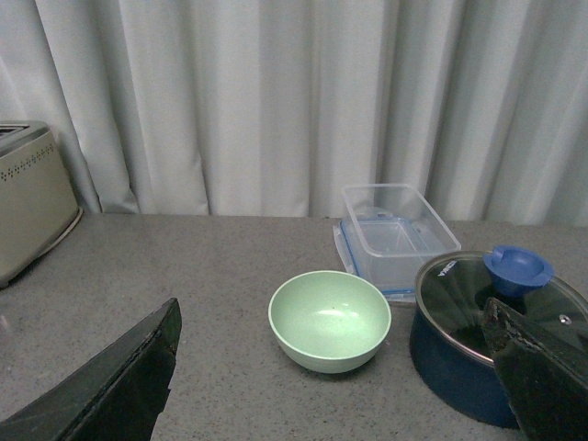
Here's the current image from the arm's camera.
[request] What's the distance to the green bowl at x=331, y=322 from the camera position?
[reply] 45.3cm
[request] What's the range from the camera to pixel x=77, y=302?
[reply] 50.5cm
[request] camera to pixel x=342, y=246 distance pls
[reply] 59.6cm
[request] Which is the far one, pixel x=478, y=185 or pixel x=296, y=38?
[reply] Pixel x=478, y=185
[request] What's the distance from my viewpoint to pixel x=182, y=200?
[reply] 68.7cm
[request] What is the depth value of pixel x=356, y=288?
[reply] 45.1cm
